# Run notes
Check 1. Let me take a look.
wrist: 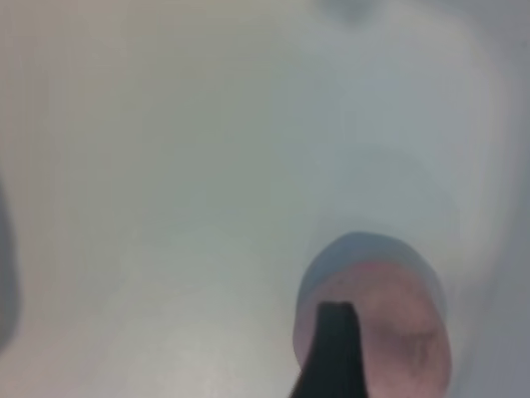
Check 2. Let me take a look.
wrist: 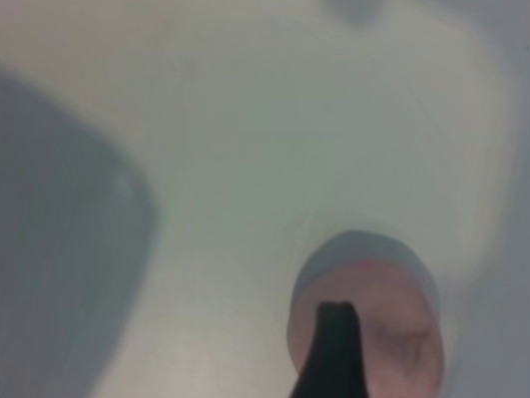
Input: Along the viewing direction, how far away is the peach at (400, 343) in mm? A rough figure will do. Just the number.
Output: 218
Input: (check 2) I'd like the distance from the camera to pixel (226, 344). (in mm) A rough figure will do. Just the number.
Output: 246
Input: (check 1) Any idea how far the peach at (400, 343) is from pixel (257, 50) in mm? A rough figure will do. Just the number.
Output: 143
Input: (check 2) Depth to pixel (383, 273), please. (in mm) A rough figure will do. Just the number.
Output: 227
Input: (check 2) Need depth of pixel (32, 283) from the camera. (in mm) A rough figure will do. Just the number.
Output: 245
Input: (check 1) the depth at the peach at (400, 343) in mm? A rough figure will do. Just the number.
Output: 216
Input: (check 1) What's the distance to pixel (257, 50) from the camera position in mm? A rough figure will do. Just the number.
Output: 235
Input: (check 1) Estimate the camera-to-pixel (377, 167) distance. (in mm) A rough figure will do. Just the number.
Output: 237
